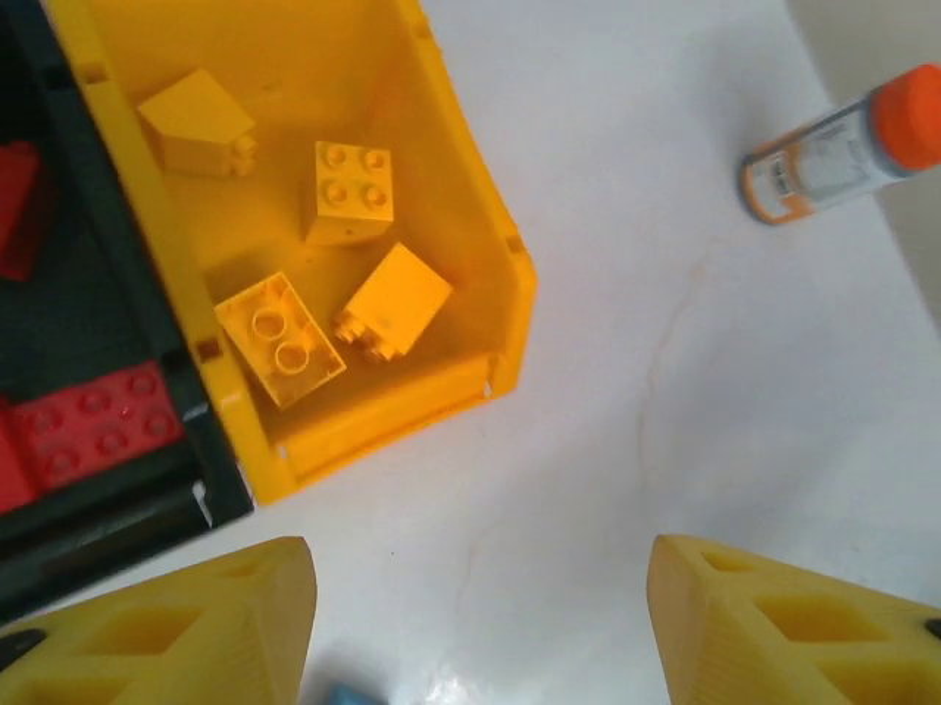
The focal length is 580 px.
Question: Along the approach axis only, how far from the fingertips to the yellow bin at pixel (391,432)?
Answer: approximately 0.129m

Question: How far is the yellow bin at pixel (391,432) laterally from where the fingertips are?
Answer: left 0.035m

